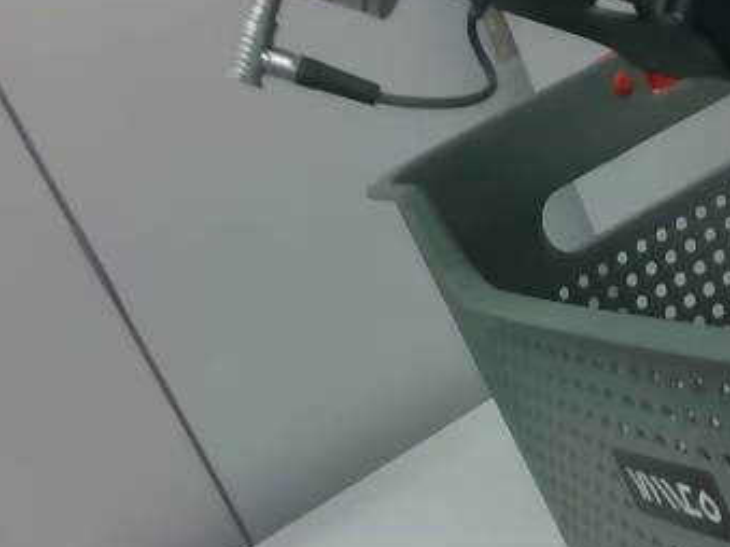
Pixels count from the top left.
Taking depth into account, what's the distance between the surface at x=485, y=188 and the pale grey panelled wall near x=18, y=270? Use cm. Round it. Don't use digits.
Thirty-six centimetres.
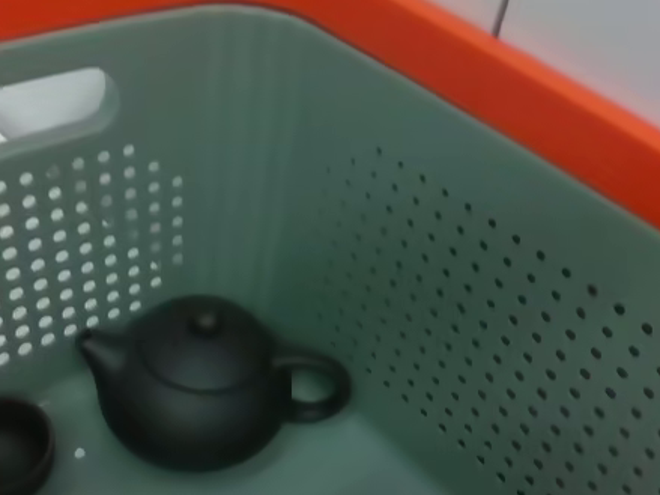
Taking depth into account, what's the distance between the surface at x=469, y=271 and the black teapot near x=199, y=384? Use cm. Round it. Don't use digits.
Twelve centimetres.
